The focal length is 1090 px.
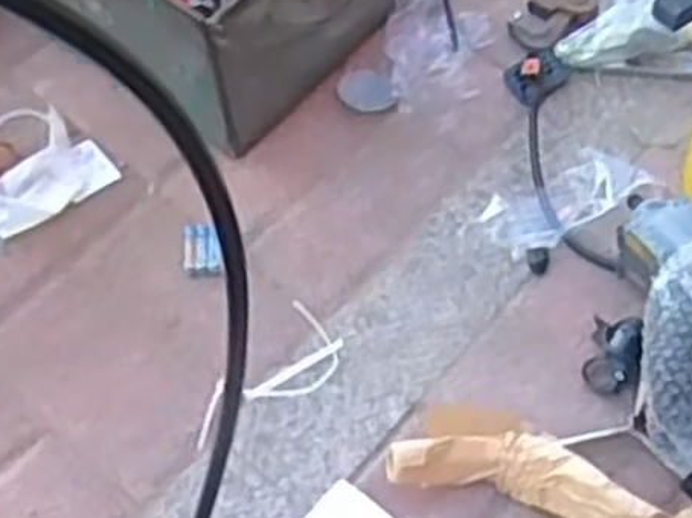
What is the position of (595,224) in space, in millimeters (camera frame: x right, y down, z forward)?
(209, -29, 901)

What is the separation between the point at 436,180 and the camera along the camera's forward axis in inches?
37.28

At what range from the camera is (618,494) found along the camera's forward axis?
0.733 meters

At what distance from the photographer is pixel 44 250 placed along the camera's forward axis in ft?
3.067

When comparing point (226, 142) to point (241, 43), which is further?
point (226, 142)

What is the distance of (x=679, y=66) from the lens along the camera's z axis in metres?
1.004

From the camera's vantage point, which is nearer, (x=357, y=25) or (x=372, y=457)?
(x=372, y=457)

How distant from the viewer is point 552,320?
873mm

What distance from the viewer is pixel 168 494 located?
0.824m

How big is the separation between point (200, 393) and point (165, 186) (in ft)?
0.647

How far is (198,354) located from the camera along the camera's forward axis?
0.876 meters

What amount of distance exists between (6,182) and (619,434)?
55.0 cm

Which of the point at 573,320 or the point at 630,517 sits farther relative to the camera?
the point at 573,320

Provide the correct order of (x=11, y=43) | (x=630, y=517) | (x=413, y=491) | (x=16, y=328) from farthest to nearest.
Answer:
1. (x=11, y=43)
2. (x=16, y=328)
3. (x=413, y=491)
4. (x=630, y=517)

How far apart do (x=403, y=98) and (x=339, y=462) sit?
329 mm

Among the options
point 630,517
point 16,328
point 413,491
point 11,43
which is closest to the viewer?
point 630,517

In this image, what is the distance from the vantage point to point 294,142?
96.8 cm

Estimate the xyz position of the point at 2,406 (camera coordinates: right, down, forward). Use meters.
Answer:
(-0.259, 0.111, 0.867)

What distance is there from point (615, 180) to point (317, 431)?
33.0 centimetres

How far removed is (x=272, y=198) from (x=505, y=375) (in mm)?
251

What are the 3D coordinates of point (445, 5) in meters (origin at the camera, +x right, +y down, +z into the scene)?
(0.096, -0.245, 1.043)

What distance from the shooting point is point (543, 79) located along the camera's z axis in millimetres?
975

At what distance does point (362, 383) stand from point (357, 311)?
0.202ft
